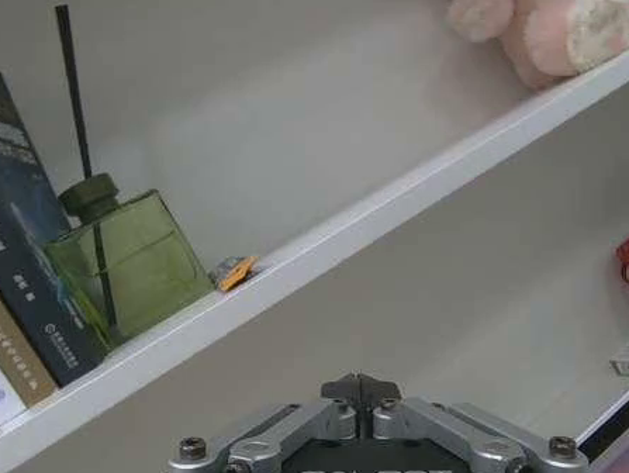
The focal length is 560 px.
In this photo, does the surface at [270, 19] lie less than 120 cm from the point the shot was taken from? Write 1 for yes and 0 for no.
1

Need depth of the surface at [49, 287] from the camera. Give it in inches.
About 13.0 in.

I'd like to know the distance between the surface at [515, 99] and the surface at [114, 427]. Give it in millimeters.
Close to 574 mm.

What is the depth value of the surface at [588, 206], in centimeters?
Around 71.0 cm.

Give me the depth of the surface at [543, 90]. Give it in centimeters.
It's about 58.6 cm away.

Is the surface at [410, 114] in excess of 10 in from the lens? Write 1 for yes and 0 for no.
1

